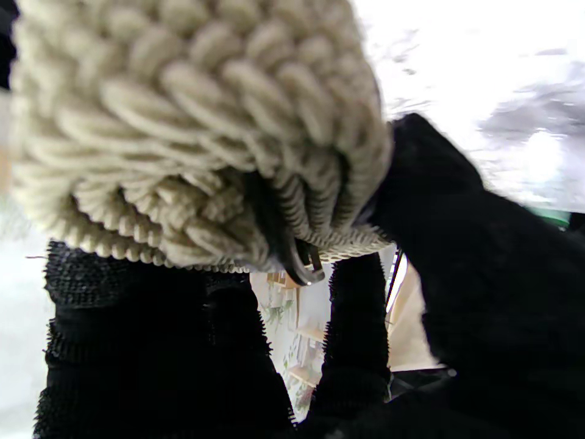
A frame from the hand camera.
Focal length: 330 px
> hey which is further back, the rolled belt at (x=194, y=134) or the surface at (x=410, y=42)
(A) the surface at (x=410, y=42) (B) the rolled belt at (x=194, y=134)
A
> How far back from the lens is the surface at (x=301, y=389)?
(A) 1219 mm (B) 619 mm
A
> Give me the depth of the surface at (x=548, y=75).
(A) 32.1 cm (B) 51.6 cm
A
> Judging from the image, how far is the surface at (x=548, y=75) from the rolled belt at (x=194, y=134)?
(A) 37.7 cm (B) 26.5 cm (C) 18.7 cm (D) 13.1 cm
A
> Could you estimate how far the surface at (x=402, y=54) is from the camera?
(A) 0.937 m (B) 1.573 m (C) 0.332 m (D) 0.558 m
C
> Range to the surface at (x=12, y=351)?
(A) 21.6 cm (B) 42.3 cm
B
